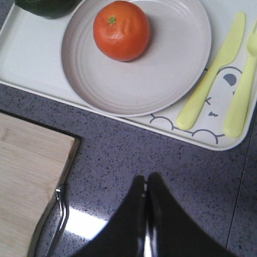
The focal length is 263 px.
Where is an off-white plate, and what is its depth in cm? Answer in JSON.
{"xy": [152, 80], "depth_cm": 35.0}
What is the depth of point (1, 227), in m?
0.325
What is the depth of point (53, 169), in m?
0.331
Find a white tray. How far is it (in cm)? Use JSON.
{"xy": [25, 64], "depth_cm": 39.3}
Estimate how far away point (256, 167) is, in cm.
30.4
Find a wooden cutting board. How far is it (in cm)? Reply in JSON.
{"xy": [13, 177], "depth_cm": 33.8}
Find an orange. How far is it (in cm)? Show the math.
Location: (121, 30)
Opposite edges: (93, 31), (150, 31)
Size in the image = 150 - 93 = 57 px
Real size ≈ 7.0 cm
Distance from the camera = focal length * real size / size in the image = 263 * 7.0 / 57 = 32.3 cm
